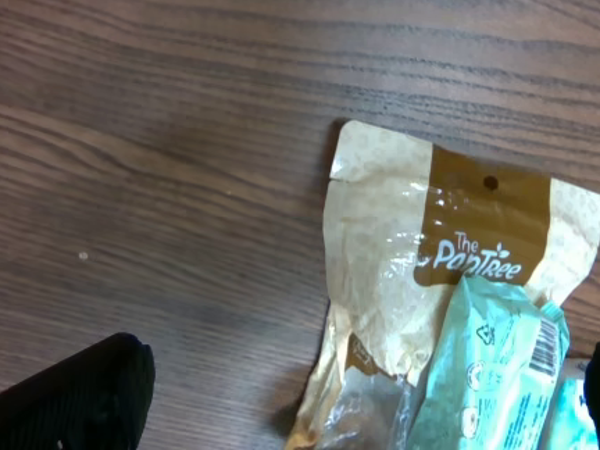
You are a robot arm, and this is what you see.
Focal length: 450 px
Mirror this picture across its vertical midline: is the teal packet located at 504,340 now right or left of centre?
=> left
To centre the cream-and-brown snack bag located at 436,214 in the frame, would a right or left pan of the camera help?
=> right
